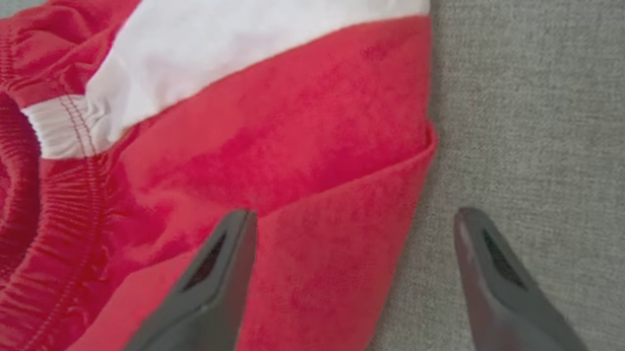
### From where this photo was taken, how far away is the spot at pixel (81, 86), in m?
It's roughly 0.168 meters from the lens.

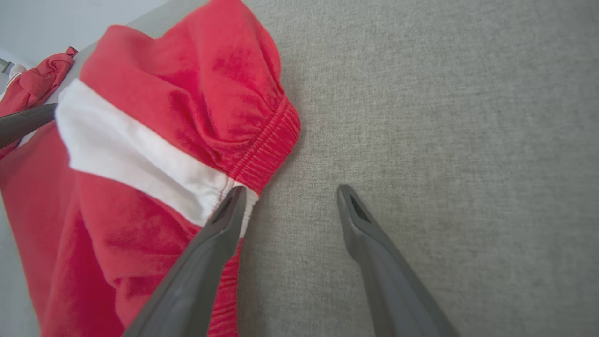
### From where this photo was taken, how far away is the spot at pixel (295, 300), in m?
It's roughly 0.096 meters from the lens.

